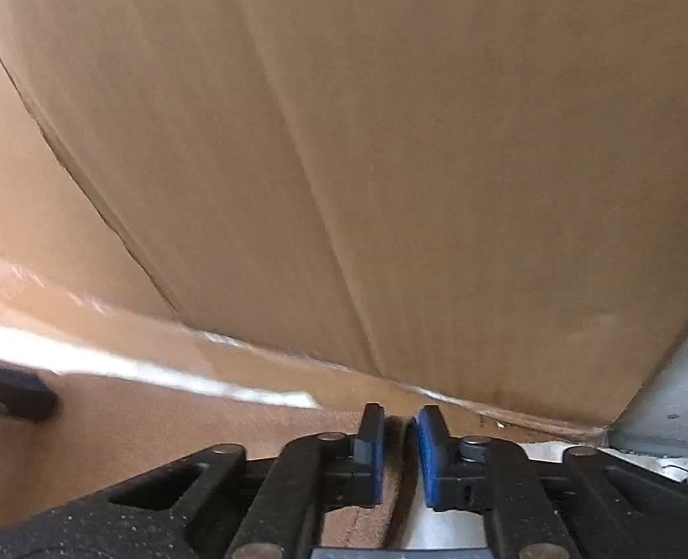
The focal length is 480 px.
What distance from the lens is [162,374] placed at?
0.757 feet

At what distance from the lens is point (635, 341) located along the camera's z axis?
5.88 inches

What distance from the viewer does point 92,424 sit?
0.214m

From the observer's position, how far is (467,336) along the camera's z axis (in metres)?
0.188

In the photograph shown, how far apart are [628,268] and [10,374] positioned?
28.5 centimetres

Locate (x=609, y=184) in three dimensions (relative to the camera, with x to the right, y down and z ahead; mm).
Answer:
(66, -24, 107)

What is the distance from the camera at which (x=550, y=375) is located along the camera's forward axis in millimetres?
184

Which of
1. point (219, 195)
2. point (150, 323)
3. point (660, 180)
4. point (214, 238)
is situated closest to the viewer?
point (660, 180)

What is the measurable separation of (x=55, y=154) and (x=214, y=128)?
119 mm

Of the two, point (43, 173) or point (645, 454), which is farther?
point (43, 173)

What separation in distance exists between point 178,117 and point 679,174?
0.487 ft

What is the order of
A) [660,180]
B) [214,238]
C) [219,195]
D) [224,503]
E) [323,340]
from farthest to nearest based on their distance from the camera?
[323,340] > [214,238] > [219,195] > [660,180] > [224,503]

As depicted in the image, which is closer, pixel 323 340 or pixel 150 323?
pixel 323 340

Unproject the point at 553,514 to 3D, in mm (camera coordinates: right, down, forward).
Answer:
(31, 35, 62)

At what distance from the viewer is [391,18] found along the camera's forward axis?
0.313ft

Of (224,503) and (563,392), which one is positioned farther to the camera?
(563,392)

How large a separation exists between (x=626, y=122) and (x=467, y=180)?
0.047 metres

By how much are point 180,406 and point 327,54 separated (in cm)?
17.0

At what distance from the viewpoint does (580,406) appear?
0.627ft

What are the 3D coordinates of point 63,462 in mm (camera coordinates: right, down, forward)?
(-142, 88, 200)

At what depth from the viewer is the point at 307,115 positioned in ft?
0.424

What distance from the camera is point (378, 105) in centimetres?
11.8

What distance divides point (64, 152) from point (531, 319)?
0.722ft
